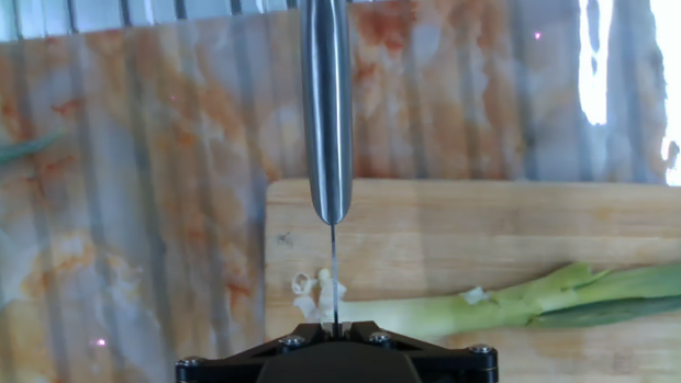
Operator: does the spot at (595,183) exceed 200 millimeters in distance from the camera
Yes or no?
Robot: yes
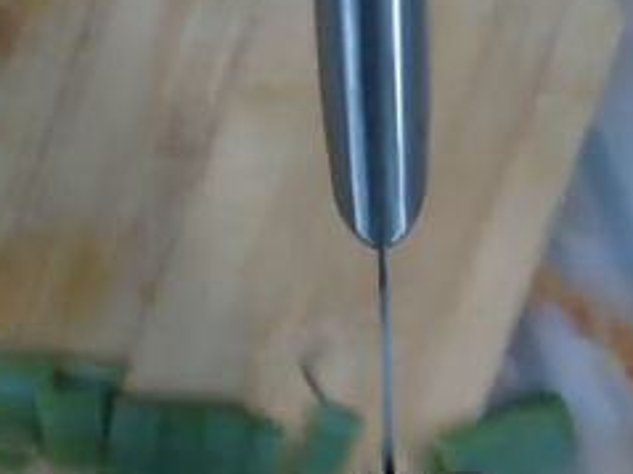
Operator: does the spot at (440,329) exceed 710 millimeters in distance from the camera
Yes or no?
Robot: no
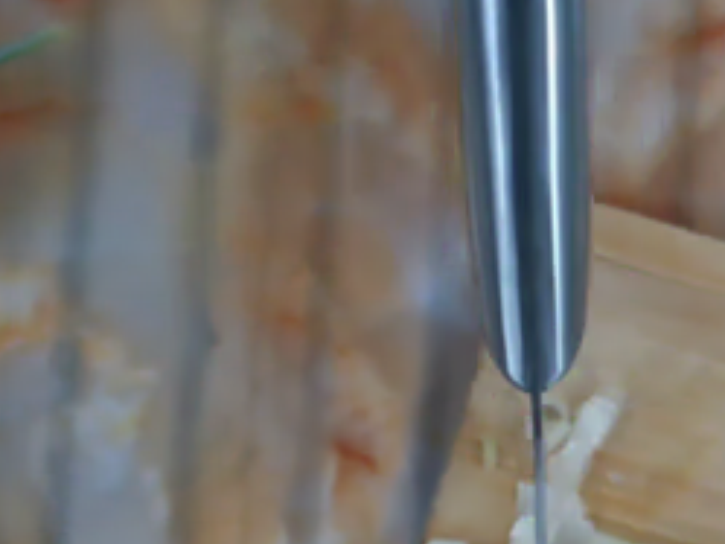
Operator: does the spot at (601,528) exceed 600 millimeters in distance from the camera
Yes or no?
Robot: no
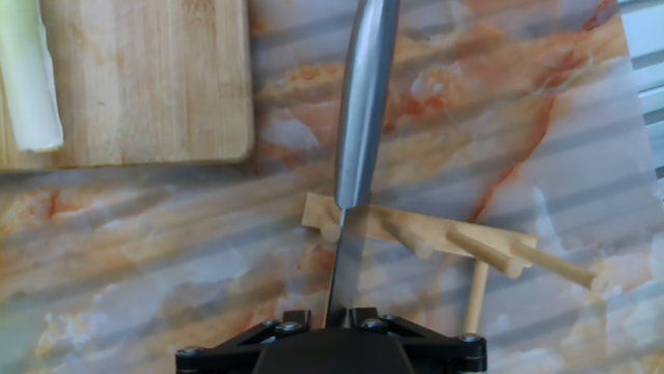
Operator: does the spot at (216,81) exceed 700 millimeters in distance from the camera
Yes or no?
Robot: no
